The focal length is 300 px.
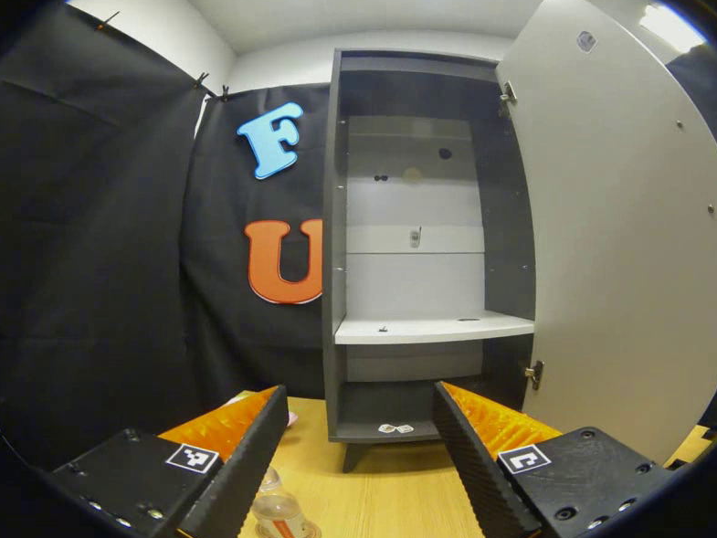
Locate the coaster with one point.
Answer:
(311, 535)

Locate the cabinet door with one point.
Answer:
[623,231]

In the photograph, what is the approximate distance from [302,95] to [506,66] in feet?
2.76

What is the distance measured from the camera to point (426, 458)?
0.45 metres

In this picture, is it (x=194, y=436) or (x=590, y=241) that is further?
(x=590, y=241)

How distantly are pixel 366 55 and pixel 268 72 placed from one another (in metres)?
1.42

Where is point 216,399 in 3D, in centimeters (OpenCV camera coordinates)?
(-51.2, 53.3, 86.4)

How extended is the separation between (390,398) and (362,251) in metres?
0.38

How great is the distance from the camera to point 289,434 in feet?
1.84

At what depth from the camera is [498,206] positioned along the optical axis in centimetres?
58.3

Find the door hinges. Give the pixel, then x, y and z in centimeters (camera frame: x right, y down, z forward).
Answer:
(536, 374), at (29.6, 20.6, 39.6)

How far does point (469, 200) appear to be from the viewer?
68.8 centimetres

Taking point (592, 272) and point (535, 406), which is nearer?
point (592, 272)

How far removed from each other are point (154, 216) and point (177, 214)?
95 millimetres

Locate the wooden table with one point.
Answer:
(390, 513)

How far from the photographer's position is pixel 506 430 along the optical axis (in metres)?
0.09

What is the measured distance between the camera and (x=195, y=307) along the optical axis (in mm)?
868

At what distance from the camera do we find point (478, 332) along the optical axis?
40.0cm

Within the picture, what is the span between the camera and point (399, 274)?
0.69 metres

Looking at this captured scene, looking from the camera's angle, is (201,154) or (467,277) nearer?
(467,277)

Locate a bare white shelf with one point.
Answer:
[431,328]

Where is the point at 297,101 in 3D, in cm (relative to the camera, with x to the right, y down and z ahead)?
(-24.7, -73.9, 95.6)
